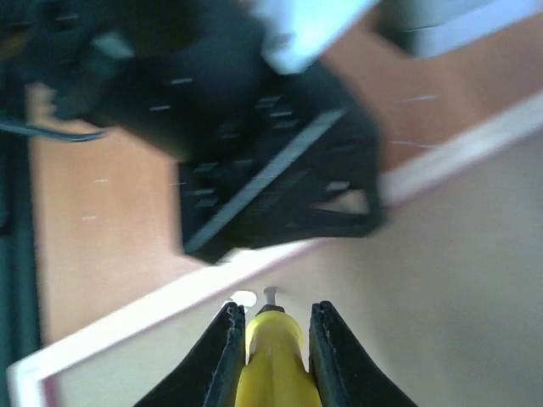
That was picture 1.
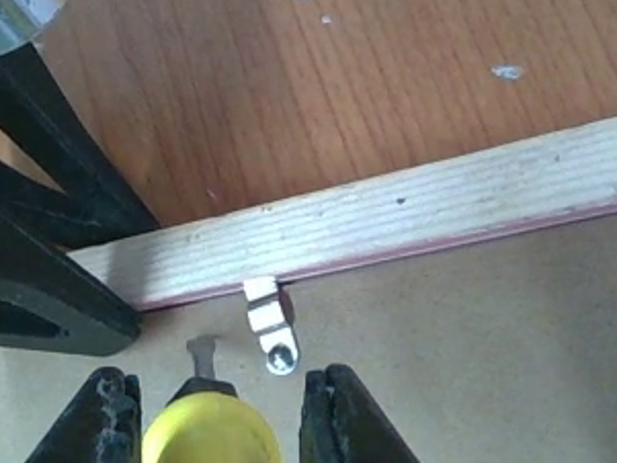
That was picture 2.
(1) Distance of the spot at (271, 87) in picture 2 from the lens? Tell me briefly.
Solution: Somewhere near 7.7 inches.
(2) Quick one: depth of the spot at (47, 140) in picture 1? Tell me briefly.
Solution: About 9.9 inches from the camera.
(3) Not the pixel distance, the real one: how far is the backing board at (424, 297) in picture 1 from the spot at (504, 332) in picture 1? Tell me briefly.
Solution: They're about 1.5 inches apart.
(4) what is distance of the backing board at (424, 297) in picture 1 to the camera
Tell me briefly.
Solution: Maybe 6.6 inches.
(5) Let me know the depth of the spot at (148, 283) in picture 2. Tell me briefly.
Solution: About 7.2 inches.
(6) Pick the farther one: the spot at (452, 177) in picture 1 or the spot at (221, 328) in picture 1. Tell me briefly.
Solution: My answer is the spot at (452, 177) in picture 1.
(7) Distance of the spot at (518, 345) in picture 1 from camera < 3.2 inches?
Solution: No.
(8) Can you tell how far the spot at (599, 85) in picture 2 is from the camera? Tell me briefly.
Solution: Estimated at 6.7 inches.
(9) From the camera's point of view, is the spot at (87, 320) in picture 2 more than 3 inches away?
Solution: Yes.
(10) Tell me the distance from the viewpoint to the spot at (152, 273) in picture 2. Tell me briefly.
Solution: Roughly 7.2 inches.
